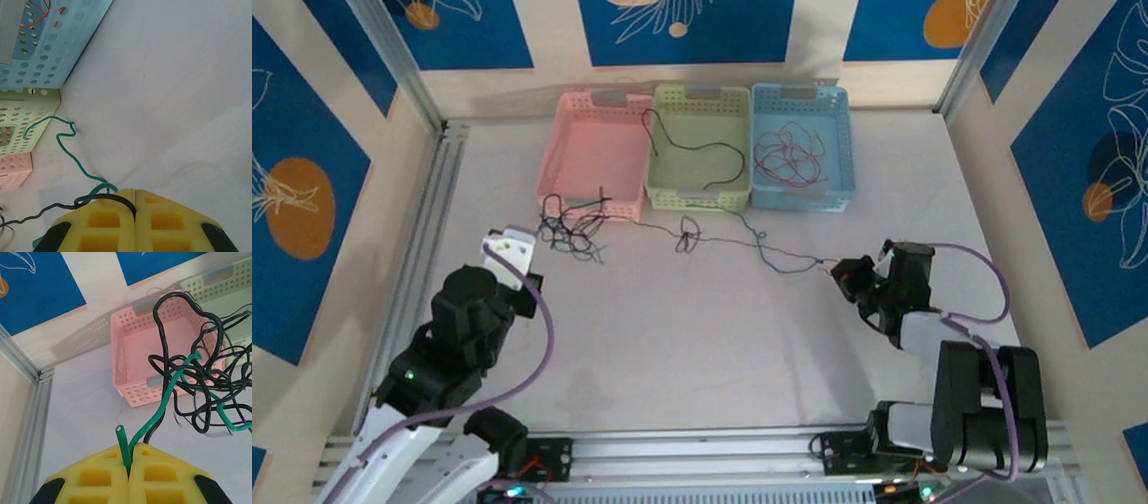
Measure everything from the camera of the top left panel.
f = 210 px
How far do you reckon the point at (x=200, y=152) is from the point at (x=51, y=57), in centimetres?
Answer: around 17.5 centimetres
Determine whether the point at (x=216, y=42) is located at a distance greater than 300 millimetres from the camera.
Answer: no
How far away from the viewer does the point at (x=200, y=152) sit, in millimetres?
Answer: around 117 millimetres
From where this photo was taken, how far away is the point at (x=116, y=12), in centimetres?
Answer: around 17.8 centimetres
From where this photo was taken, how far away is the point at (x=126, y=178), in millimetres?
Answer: around 175 millimetres
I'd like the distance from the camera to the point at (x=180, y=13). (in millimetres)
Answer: around 124 millimetres
